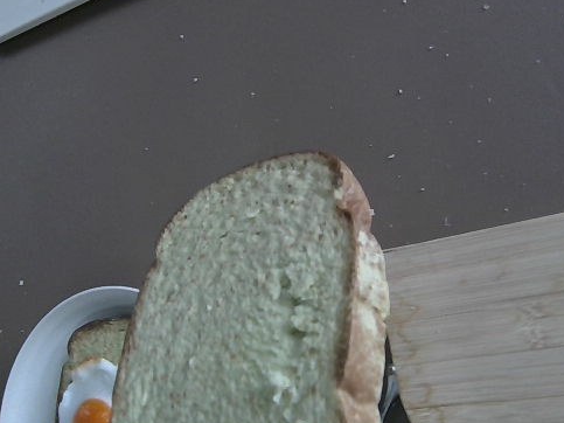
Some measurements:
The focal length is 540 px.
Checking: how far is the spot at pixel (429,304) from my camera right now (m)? 0.288 metres.
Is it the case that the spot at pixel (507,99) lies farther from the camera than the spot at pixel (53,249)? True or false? False.
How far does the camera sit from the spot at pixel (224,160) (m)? 0.379 metres.
